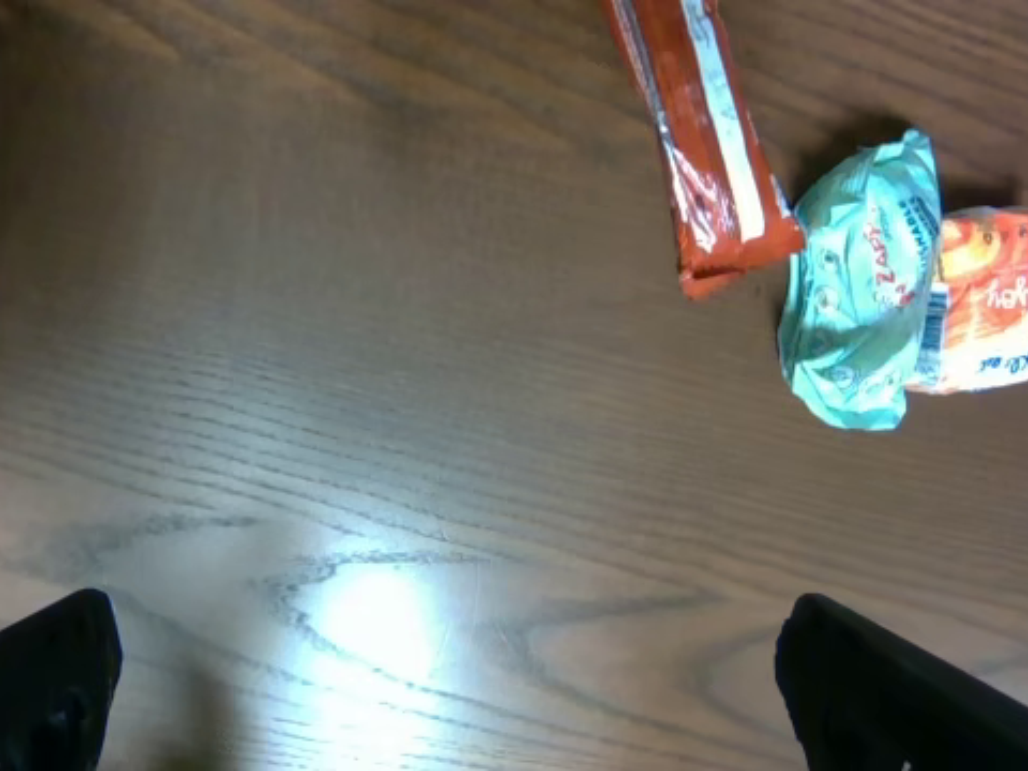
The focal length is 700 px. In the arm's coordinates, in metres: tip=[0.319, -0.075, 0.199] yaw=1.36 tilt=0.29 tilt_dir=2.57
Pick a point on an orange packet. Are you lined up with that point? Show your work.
Orange packet: at (992, 279)
Where the gripper would land: (388, 374)
Offset right in the picture ~ 0.238 m
Offset up in the picture ~ 0.046 m
Picture right, in the arm's axes = (cos(yaw), sin(yaw)) = (cos(1.36), sin(1.36)) = (0.209, 0.978)
Picture up, in the arm's axes = (-sin(yaw), cos(yaw)) = (-0.978, 0.209)
Move = offset right * picture right + offset up * picture up = 0.238 * (0.209, 0.978) + 0.046 * (-0.978, 0.209) = (0.005, 0.242) m
Target = tip + move = (0.319, -0.075) + (0.005, 0.242) = (0.324, 0.167) m
Length of the move = sqrt(0.005**2 + 0.242**2) = 0.242 m
Lined up (within 0.02 m)? 0.242 >= 0.02, so no
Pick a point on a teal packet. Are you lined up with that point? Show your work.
Teal packet: at (870, 213)
Where the gripper would land: (388, 374)
Offset right in the picture ~ 0.180 m
Offset up in the picture ~ 0.070 m
Picture right, in the arm's axes = (cos(yaw), sin(yaw)) = (cos(1.36), sin(1.36)) = (0.209, 0.978)
Picture up, in the arm's axes = (-sin(yaw), cos(yaw)) = (-0.978, 0.209)
Move = offset right * picture right + offset up * picture up = 0.180 * (0.209, 0.978) + 0.070 * (-0.978, 0.209) = (-0.031, 0.191) m
Target = tip + move = (0.319, -0.075) + (-0.031, 0.191) = (0.288, 0.116) m
Length of the move = sqrt((-0.031)**2 + 0.191**2) = 0.193 m
Lined up (within 0.02 m)? 0.193 >= 0.02, so no
